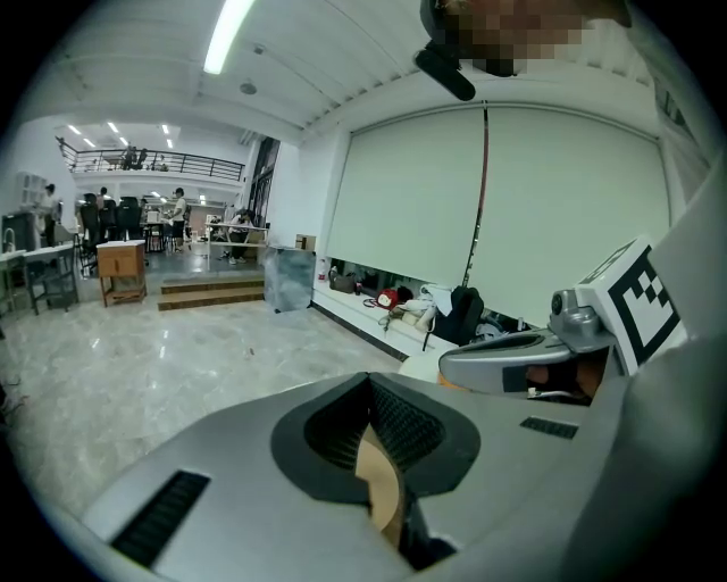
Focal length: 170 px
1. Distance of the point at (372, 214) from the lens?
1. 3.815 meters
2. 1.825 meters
2
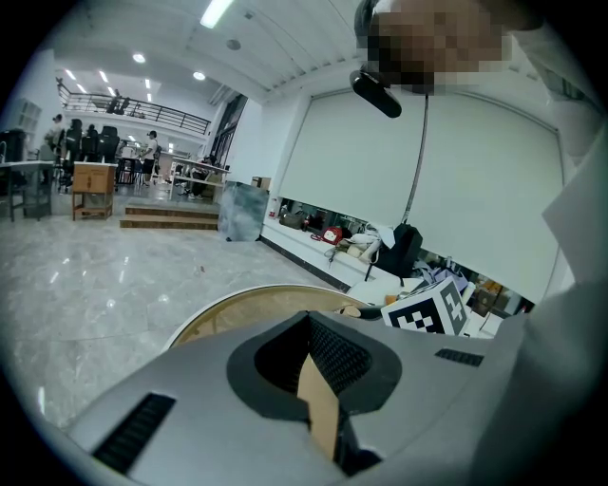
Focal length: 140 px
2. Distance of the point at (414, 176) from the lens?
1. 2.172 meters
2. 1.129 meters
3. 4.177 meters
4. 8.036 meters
2
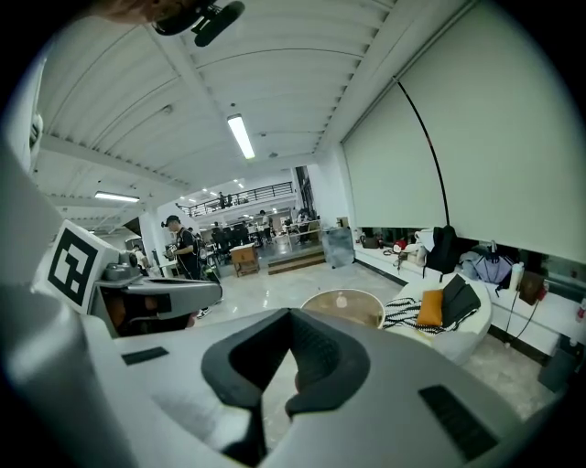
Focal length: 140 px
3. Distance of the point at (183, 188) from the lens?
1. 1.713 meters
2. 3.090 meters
2
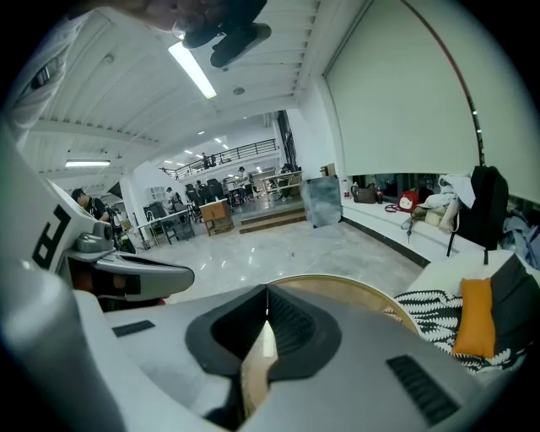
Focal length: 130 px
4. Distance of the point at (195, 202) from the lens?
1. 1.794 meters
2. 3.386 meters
2
